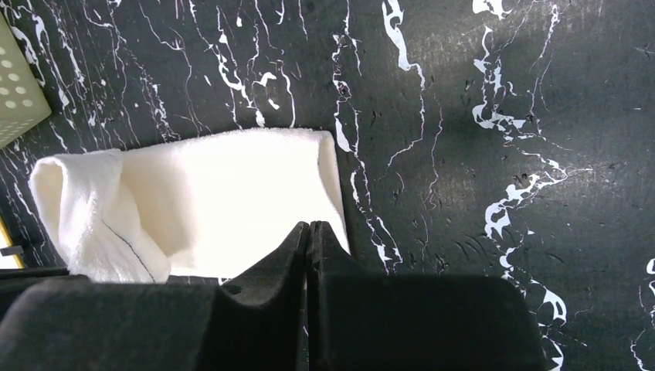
What is the longest dimension of the white towel seen at <232, 194>? Use centimeters.
=> I'd guess 21.4 centimeters.
